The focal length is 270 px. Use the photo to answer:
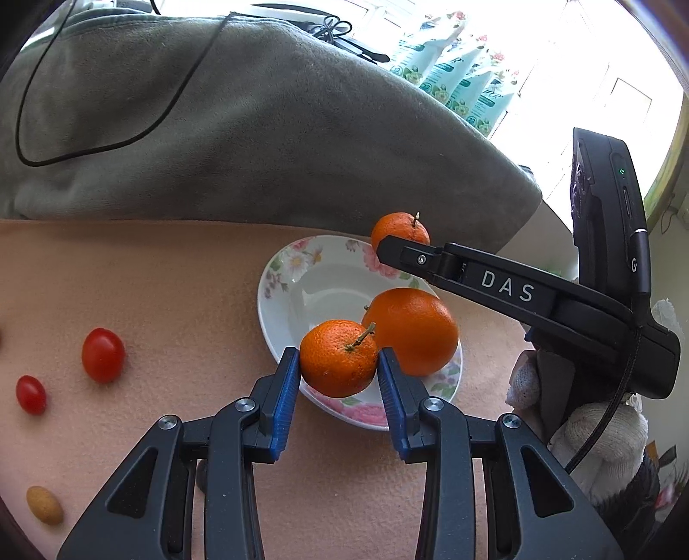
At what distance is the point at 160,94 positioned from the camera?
0.386 ft

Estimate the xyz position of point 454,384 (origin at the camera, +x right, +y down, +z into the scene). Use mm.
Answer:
(90, 78, 185)

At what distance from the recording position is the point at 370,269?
25.8 cm

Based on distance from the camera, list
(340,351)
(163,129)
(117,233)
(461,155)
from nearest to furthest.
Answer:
1. (340,351)
2. (163,129)
3. (117,233)
4. (461,155)

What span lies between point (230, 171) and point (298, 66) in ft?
0.312

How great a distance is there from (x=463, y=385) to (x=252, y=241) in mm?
243

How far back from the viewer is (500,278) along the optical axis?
3.13 inches

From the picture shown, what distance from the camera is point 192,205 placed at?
0.190 m

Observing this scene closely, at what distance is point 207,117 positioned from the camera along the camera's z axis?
0.467ft

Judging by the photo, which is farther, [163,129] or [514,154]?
[514,154]

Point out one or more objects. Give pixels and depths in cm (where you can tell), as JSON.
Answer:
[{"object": "small tan fruit", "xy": [43, 504]}, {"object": "stem", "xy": [359, 340], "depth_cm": 11.2}, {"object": "floral plate", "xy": [310, 289], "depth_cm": 21.7}]

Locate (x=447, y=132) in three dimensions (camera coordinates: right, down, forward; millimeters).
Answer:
(108, -154, 217)

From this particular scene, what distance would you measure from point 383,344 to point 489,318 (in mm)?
241

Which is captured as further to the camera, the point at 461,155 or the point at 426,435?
the point at 461,155

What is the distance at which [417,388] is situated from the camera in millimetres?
89

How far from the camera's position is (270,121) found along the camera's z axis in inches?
6.22

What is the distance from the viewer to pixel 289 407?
0.284 feet

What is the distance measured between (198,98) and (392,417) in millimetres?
221
